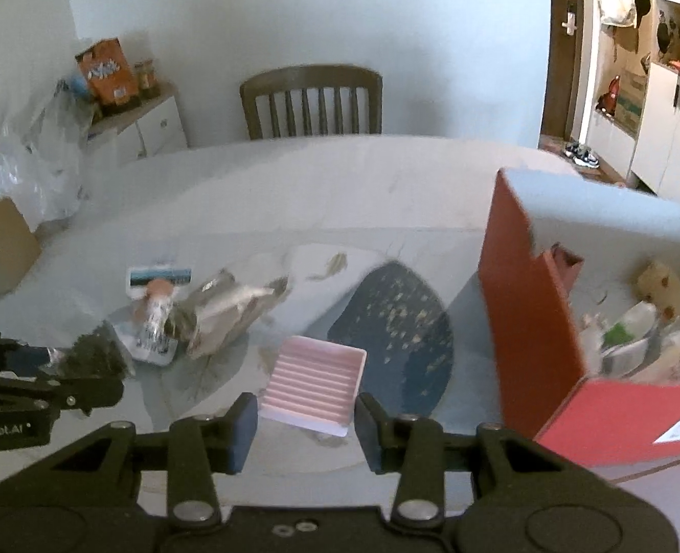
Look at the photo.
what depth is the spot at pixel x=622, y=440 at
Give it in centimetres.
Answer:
17 cm or so.
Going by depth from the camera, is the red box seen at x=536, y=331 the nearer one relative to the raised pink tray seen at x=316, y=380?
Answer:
no
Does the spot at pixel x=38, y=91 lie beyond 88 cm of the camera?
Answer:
no
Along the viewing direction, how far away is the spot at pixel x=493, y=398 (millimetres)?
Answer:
I'd estimate 248 mm.
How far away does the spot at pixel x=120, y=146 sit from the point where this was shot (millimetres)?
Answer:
Its depth is about 820 mm.
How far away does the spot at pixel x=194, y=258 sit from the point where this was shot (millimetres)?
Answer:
I'd estimate 390 mm.
